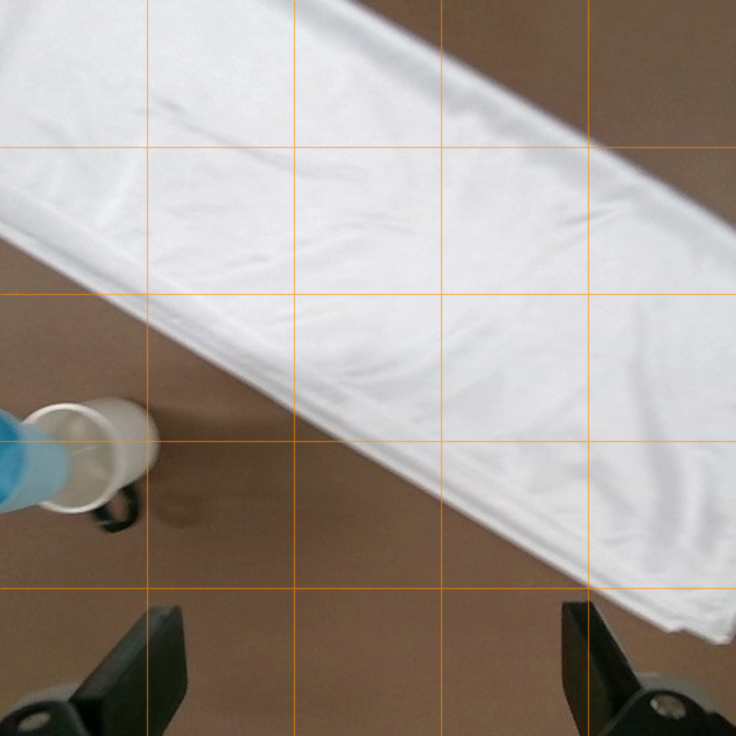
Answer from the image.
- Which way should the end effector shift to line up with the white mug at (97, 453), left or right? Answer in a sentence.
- To bring the tool in line with the white mug at (97, 453), nudge it left.
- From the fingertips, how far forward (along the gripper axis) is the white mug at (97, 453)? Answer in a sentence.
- The along-axis distance from the fingertips to the white mug at (97, 453) works out to 0.363 m.
